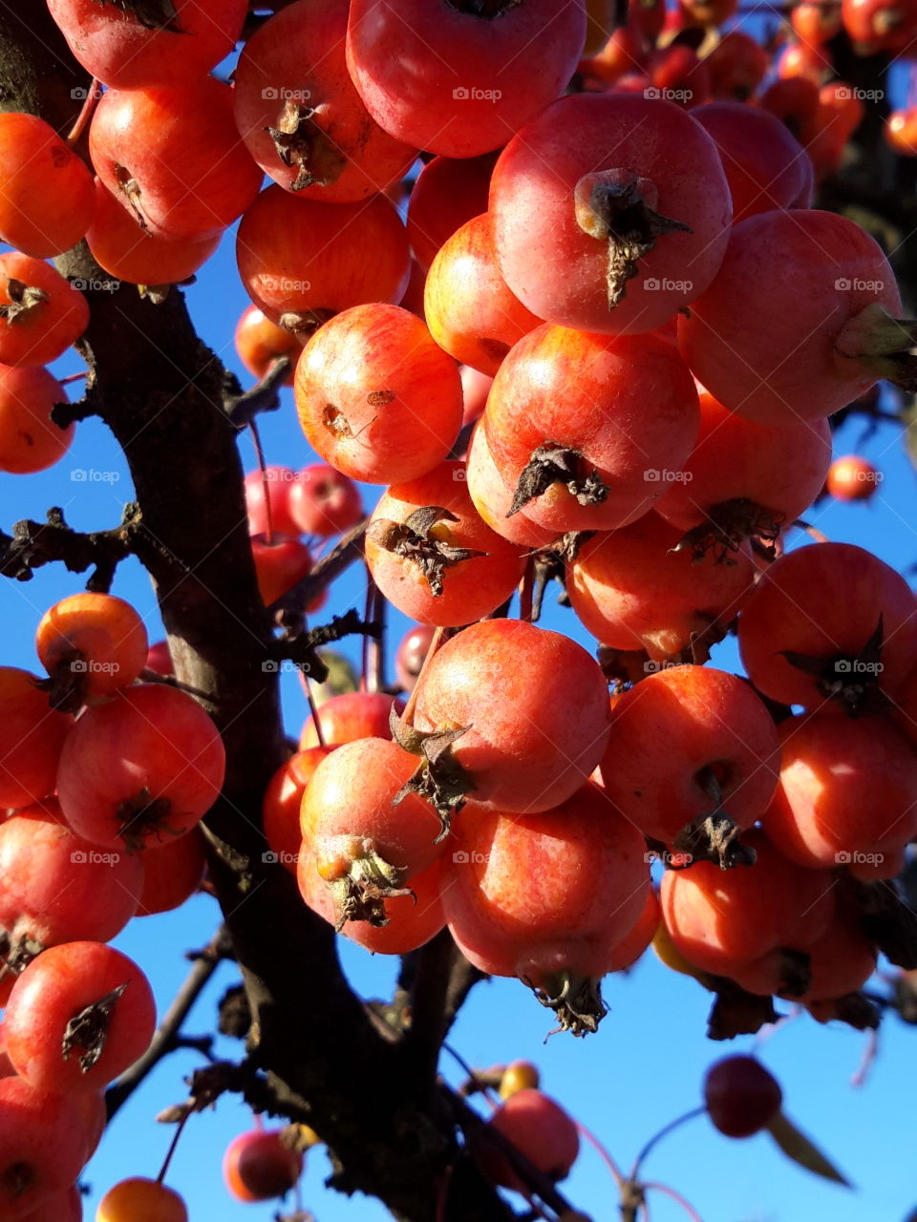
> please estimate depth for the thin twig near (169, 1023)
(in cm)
33.8 centimeters
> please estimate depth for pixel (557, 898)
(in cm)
21.0 centimeters
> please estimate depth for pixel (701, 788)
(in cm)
21.3 centimeters
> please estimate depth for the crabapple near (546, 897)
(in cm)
21.0 centimeters
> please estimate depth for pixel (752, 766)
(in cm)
21.7 centimeters
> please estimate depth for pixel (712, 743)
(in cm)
21.2 centimeters
